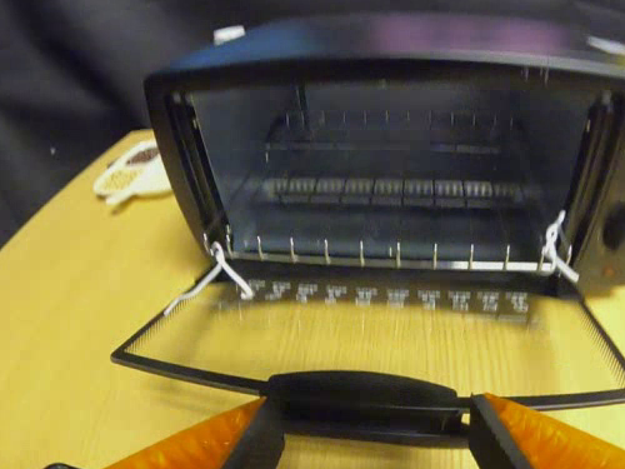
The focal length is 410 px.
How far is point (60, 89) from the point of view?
2.271 ft

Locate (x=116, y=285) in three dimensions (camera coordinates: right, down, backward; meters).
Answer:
(-0.196, 0.056, -0.371)

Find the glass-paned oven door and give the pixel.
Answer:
(383, 345)

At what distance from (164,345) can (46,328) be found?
6.18 inches

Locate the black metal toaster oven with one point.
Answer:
(433,145)

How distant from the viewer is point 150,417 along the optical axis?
0.25 meters

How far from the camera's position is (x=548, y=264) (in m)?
0.24

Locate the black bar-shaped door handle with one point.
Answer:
[366,392]

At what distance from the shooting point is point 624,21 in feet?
1.72

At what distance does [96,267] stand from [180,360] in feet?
0.62

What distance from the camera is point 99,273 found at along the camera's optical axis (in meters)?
0.39

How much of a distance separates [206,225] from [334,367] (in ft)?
0.48

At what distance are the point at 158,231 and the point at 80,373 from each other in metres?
0.20

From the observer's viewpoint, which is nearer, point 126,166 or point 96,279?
point 96,279

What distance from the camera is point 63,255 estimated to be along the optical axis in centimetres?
43.2

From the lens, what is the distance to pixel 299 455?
0.21m

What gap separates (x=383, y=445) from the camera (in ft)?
0.69

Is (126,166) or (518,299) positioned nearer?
(518,299)

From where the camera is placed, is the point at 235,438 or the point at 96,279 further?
the point at 96,279

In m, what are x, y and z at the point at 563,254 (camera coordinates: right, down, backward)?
(0.170, 0.016, -0.243)

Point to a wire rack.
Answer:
(383, 189)
